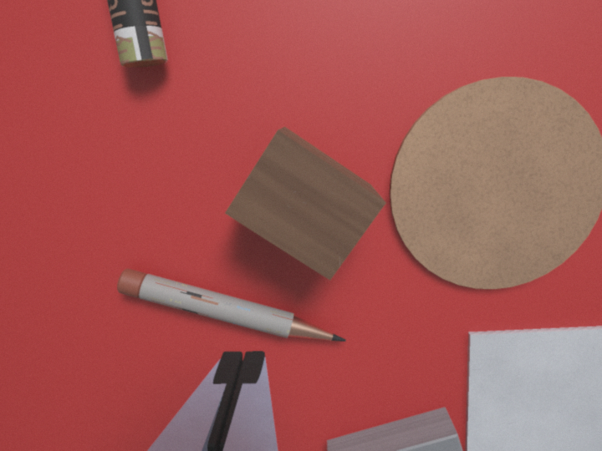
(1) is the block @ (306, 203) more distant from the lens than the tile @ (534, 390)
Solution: no
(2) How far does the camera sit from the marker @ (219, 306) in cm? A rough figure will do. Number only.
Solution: 21
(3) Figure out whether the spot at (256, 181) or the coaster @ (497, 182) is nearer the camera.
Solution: spot at (256, 181)
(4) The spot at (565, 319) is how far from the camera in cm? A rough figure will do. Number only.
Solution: 22
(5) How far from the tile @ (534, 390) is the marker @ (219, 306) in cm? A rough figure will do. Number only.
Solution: 16
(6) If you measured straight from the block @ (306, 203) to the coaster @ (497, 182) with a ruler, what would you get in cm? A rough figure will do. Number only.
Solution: 9
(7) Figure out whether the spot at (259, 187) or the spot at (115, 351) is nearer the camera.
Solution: spot at (259, 187)
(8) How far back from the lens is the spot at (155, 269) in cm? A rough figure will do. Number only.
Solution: 21
